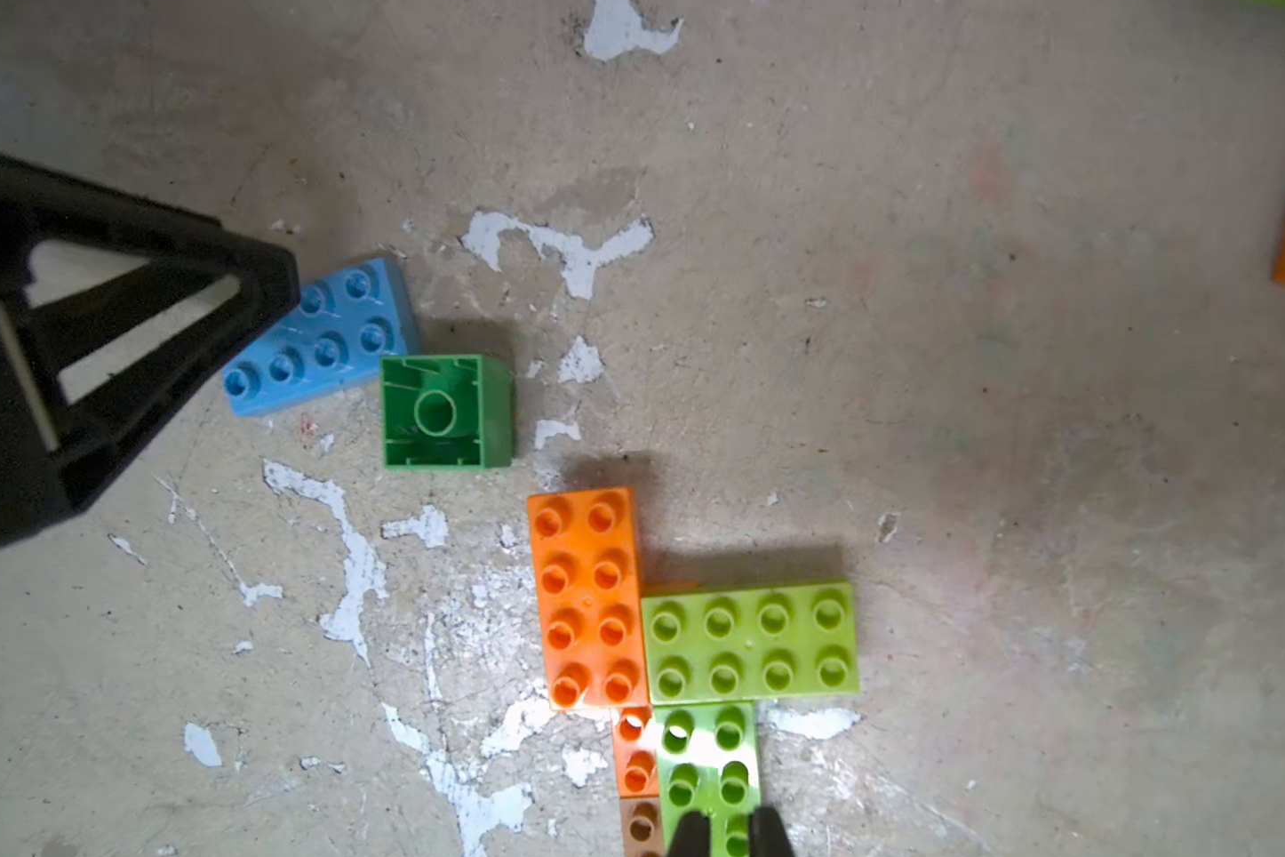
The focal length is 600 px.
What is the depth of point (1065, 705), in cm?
19.4
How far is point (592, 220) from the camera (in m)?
0.193
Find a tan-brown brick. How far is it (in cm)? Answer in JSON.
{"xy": [642, 850], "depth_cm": 19.9}
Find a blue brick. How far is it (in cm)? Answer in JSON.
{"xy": [324, 337], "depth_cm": 18.9}
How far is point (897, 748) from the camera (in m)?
0.199
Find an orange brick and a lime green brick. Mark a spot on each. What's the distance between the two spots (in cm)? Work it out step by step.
Orange brick: at (586, 600), depth ≈ 18.3 cm
Lime green brick: at (752, 651), depth ≈ 18.0 cm
Difference in the image plane ≈ 5.2 cm
Depth difference = 18.3 − 18.0 = 0.3 cm
Straight-line distance = √(difference in the image plane² + depth difference²) = √(5.2² + 0.3²) = 5.2 cm
